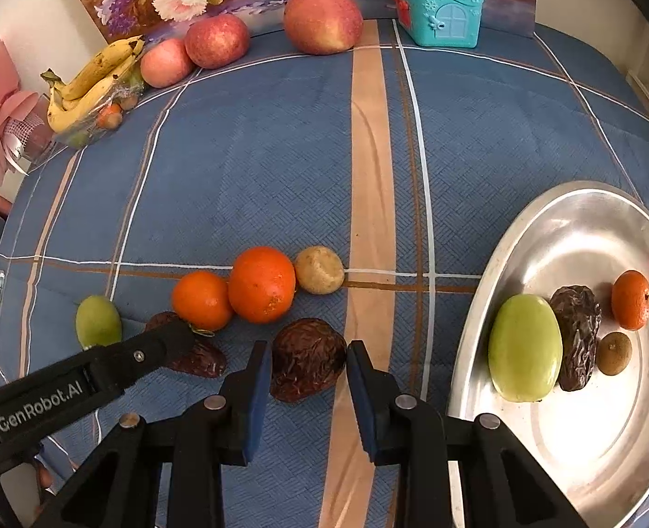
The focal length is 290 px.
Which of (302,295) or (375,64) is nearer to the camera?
(302,295)

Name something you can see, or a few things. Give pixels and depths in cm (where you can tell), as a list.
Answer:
- steel tray (585, 443)
- blue plaid tablecloth (260, 178): 17.9 cm

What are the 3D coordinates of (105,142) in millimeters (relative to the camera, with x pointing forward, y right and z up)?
(266, -283, 164)

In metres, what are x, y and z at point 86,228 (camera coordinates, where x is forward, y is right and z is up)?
(0.220, -0.247, 0.041)

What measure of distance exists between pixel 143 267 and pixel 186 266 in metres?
0.045

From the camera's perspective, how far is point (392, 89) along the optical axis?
17.9 centimetres

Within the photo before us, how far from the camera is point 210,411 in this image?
67 mm

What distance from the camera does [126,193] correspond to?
216mm

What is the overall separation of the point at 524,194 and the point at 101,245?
1.096 feet

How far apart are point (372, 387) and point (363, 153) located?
0.446ft

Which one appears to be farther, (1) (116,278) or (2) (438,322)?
(1) (116,278)

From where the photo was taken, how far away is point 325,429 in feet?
0.420

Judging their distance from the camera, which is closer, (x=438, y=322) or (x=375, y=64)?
(x=438, y=322)

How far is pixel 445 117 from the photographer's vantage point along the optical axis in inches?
6.43

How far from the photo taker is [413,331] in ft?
0.443

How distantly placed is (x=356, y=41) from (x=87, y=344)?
33.7cm

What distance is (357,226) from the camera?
15.7 centimetres

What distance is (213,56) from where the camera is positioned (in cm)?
23.0
